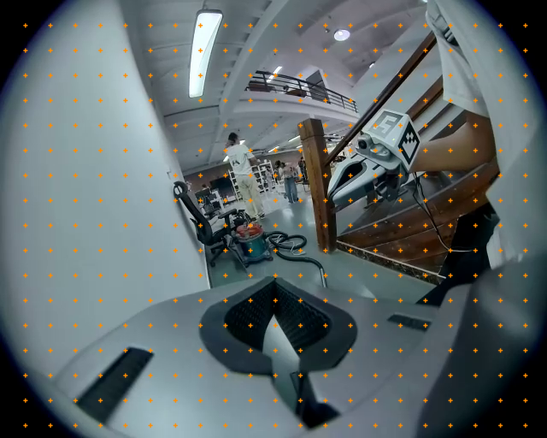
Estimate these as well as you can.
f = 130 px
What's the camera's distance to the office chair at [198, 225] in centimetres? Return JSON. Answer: {"value_cm": 144}
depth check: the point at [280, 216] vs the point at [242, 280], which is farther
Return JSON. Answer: {"value": "point at [280, 216]"}
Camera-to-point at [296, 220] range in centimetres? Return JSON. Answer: {"value_cm": 244}
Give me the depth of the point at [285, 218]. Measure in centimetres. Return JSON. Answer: {"value_cm": 265}
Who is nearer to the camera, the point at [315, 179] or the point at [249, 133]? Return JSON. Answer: {"value": "point at [315, 179]"}
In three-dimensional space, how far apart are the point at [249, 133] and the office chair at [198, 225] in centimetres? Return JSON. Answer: {"value_cm": 415}
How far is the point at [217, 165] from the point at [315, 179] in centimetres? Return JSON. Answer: {"value_cm": 548}
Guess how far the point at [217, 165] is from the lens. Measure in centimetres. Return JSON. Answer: {"value_cm": 531}
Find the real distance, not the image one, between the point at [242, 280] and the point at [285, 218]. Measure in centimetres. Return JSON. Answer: {"value_cm": 162}
